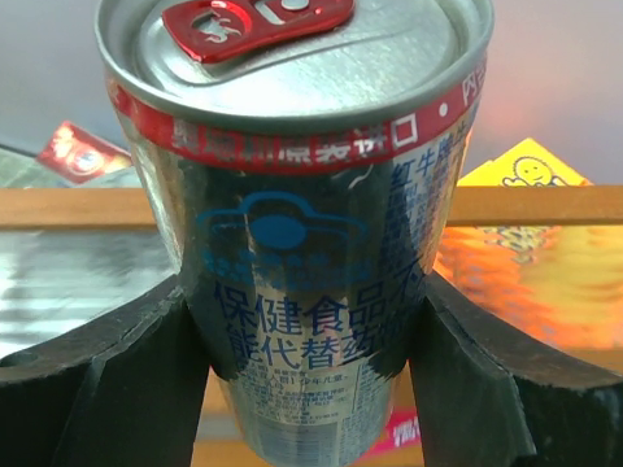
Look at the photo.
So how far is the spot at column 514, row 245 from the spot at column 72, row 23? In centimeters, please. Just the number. 41.3
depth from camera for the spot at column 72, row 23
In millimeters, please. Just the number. 446
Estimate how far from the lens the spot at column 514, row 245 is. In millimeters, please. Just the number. 280
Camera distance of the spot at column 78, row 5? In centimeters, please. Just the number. 42.5
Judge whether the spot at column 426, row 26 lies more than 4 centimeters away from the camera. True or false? true
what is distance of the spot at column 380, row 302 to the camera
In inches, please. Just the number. 3.6
